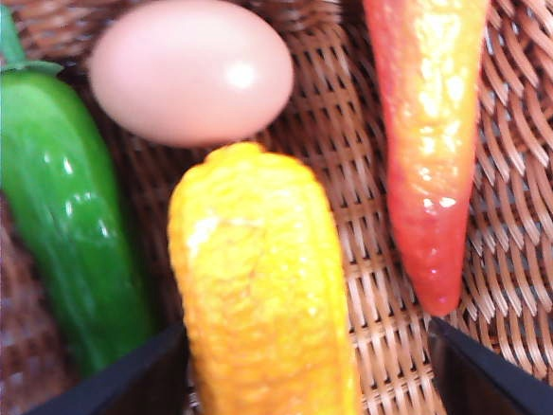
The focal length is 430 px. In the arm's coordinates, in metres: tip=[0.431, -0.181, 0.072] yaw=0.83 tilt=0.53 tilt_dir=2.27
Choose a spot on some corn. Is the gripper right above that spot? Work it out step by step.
Corn: pixel (260, 314)
Going straight down, the gripper lands at: (313, 331)
Error right in the image ≈ -0.015 m
Error up in the image ≈ 0.006 m
Image right, in the arm's axes = (cos(yaw), sin(yaw)) = (cos(0.83), sin(0.83)) = (0.675, 0.738)
Image up, in the arm's axes = (-sin(yaw), cos(yaw)) = (-0.738, 0.675)
Move = error right * image right + error up * image up = -0.015 * (0.675, 0.738) + 0.006 * (-0.738, 0.675) = (-0.015, -0.007) m
Goal = tip + move = (0.431, -0.181) + (-0.015, -0.007) = (0.416, -0.188) m
Length of the move = sqrt((-0.015)^2 + (-0.007)^2) = 0.017 m
Lined up (within 0.02 m)? 0.017 < 0.02, so yes
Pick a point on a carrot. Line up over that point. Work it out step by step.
Carrot: pixel (426, 142)
Going straight down, the gripper lands at: (313, 331)
Error right in the image ≈ 0.034 m
Error up in the image ≈ 0.055 m
Image right, in the arm's axes = (cos(yaw), sin(yaw)) = (cos(0.83), sin(0.83)) = (0.675, 0.738)
Image up, in the arm's axes = (-sin(yaw), cos(yaw)) = (-0.738, 0.675)
Move = error right * image right + error up * image up = 0.034 * (0.675, 0.738) + 0.055 * (-0.738, 0.675) = (-0.018, 0.062) m
Goal = tip + move = (0.431, -0.181) + (-0.018, 0.062) = (0.413, -0.119) m
Length of the move = sqrt((-0.018)^2 + 0.062^2) = 0.065 m
Already lined up (within 0.02 m)? 0.065 >= 0.02, so no
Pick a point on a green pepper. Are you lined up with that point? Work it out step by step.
Green pepper: pixel (66, 209)
Going straight down, the gripper lands at: (313, 331)
Error right in the image ≈ -0.070 m
Error up in the image ≈ 0.035 m
Image right, in the arm's axes = (cos(yaw), sin(yaw)) = (cos(0.83), sin(0.83)) = (0.675, 0.738)
Image up, in the arm's axes = (-sin(yaw), cos(yaw)) = (-0.738, 0.675)
Move = error right * image right + error up * image up = -0.070 * (0.675, 0.738) + 0.035 * (-0.738, 0.675) = (-0.073, -0.028) m
Goal = tip + move = (0.431, -0.181) + (-0.073, -0.028) = (0.358, -0.209) m
Length of the move = sqrt((-0.073)^2 + (-0.028)^2) = 0.078 m
Lined up (within 0.02 m)? 0.078 >= 0.02, so no
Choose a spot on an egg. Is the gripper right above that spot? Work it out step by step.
Egg: pixel (190, 71)
Going straight down, the gripper lands at: (313, 331)
Error right in the image ≈ -0.036 m
Error up in the image ≈ 0.074 m
Image right, in the arm's axes = (cos(yaw), sin(yaw)) = (cos(0.83), sin(0.83)) = (0.675, 0.738)
Image up, in the arm's axes = (-sin(yaw), cos(yaw)) = (-0.738, 0.675)
Move = error right * image right + error up * image up = -0.036 * (0.675, 0.738) + 0.074 * (-0.738, 0.675) = (-0.079, 0.023) m
Goal = tip + move = (0.431, -0.181) + (-0.079, 0.023) = (0.352, -0.158) m
Length of the move = sqrt((-0.079)^2 + 0.023^2) = 0.082 m
Lined up (within 0.02 m)? 0.082 >= 0.02, so no
